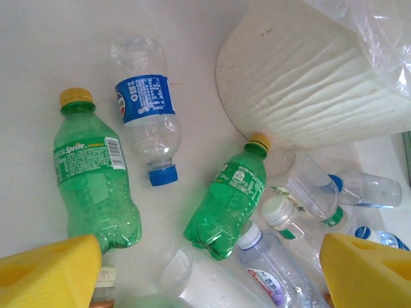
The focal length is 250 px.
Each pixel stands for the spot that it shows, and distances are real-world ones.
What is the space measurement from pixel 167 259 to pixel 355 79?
255 mm

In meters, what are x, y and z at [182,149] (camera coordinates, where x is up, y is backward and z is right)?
(0.006, -0.318, -0.029)

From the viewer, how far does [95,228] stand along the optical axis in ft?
0.663

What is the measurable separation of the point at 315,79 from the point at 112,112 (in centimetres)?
21.5

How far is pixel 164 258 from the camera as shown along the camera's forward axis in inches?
10.99

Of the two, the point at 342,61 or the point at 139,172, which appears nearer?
the point at 342,61

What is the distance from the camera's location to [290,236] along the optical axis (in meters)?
0.323

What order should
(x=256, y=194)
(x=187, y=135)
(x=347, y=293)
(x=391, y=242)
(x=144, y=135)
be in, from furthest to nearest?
(x=391, y=242), (x=187, y=135), (x=256, y=194), (x=144, y=135), (x=347, y=293)

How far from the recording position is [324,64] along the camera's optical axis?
0.705ft

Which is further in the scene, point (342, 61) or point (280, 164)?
point (280, 164)

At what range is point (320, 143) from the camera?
1.018ft

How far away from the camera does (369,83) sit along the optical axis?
201 mm

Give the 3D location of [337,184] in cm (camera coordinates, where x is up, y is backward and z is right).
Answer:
(-4.8, -38.3, 20.0)

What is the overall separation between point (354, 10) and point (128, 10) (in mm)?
273

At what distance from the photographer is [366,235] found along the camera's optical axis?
39.0 cm

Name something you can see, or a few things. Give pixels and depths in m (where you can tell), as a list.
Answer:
- bin wall (308,90): 0.244 m
- blue-labelled clear bottle (146,109)
- green Sprite bottle (228,199): 0.271 m

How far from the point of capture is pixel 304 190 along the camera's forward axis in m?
0.320
